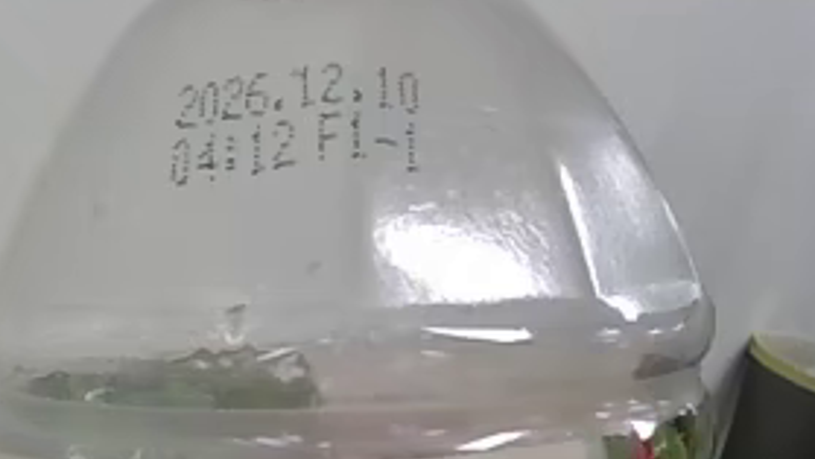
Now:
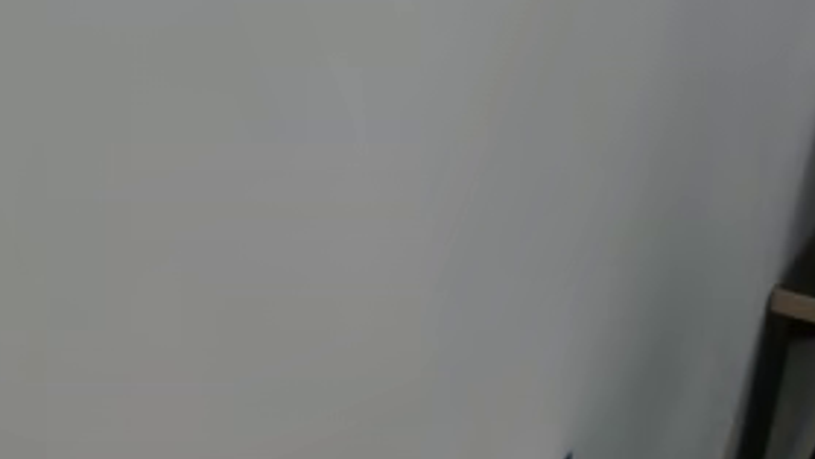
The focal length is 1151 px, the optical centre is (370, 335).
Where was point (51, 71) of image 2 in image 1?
out of view
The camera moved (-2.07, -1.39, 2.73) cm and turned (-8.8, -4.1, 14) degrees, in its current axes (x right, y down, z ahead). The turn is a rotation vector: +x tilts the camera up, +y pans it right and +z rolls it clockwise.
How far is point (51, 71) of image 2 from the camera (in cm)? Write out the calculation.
Match in image 1: out of view, so can't triangulate
Estimated depth ≈ 32.6 cm
